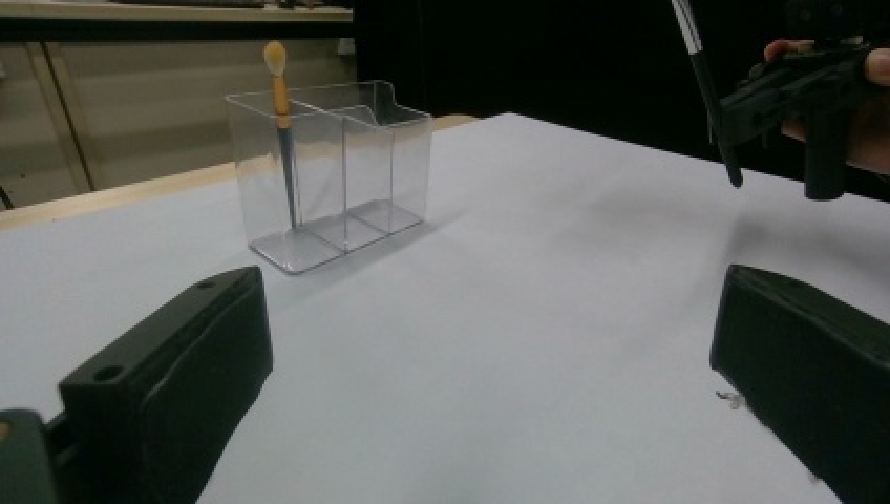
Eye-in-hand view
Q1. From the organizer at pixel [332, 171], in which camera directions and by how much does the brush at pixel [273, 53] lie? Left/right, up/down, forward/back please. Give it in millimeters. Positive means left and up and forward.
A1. (+10, +42, -69)

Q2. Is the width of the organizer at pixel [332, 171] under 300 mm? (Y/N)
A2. Y.

